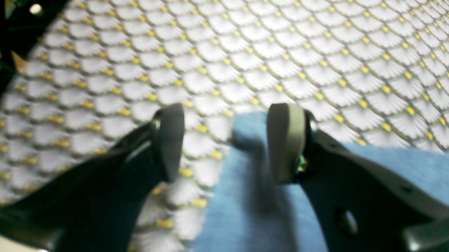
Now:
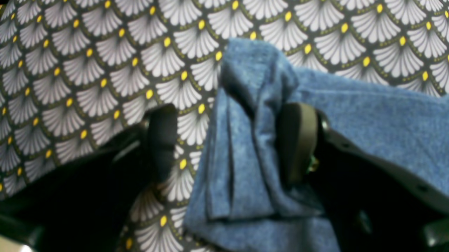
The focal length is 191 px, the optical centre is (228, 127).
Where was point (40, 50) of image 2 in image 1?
out of view
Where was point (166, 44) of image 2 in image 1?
out of view
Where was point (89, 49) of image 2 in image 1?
out of view
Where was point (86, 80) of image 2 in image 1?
out of view
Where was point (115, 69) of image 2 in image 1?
out of view
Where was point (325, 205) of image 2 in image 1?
on the gripper
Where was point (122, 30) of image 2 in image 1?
out of view
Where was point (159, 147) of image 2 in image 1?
on the gripper
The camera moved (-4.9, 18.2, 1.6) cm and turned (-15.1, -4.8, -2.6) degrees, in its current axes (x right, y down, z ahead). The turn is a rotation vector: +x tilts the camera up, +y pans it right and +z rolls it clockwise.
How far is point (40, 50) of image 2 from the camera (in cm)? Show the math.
Match in image 1: out of view, so can't triangulate
Estimated depth ≈ 15.1 cm
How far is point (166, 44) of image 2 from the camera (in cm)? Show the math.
Match in image 1: out of view, so can't triangulate
Estimated depth ≈ 14.1 cm
